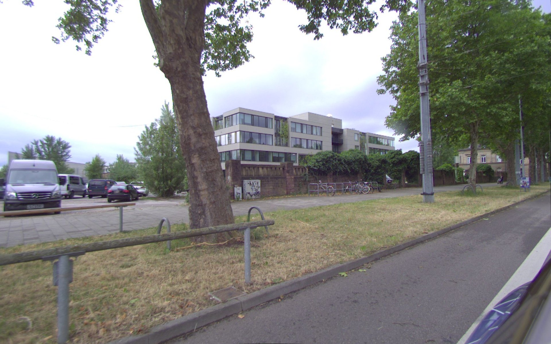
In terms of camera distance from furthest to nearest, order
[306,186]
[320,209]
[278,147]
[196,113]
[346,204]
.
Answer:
[278,147] → [306,186] → [346,204] → [320,209] → [196,113]

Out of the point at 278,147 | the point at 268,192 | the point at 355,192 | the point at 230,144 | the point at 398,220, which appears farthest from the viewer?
the point at 278,147

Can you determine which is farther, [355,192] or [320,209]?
[355,192]

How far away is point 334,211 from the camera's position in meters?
11.0

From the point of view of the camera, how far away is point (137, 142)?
2659cm

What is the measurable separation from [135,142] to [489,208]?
2638 cm

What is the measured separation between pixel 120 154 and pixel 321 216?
5662cm

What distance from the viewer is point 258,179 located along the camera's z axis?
18.1 meters

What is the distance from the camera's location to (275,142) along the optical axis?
66629 mm

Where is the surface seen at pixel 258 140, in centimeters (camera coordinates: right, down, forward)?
(-315, -632, 6581)

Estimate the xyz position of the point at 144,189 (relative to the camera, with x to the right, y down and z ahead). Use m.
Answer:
(-14.34, 2.21, 32.00)

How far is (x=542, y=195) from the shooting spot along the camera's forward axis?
20.4m

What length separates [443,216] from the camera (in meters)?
9.31

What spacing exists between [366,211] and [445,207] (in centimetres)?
370

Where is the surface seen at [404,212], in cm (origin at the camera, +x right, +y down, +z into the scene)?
(475, 151, 1017)

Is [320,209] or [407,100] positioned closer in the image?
[320,209]

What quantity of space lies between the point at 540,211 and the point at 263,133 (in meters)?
54.8

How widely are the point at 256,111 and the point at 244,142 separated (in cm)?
773

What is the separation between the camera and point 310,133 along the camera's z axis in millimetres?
74514

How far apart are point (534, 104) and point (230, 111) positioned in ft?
163

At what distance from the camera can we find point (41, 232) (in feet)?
26.2

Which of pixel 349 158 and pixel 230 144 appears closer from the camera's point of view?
pixel 349 158

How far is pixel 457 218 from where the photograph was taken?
8.77m
